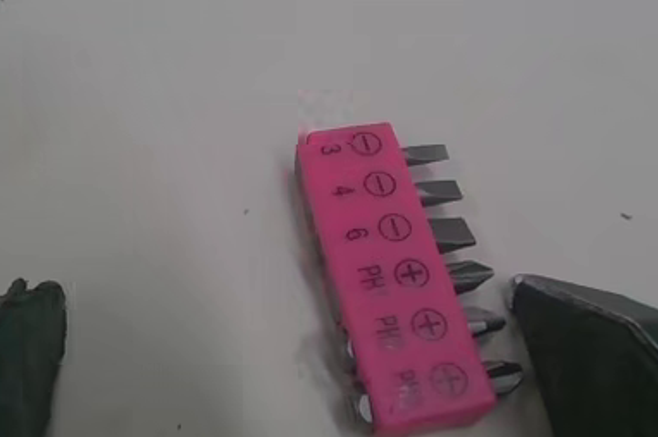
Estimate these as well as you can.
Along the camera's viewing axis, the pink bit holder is ninety-three millimetres out.
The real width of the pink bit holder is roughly sixteen millimetres.
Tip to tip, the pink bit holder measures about forty-six millimetres.
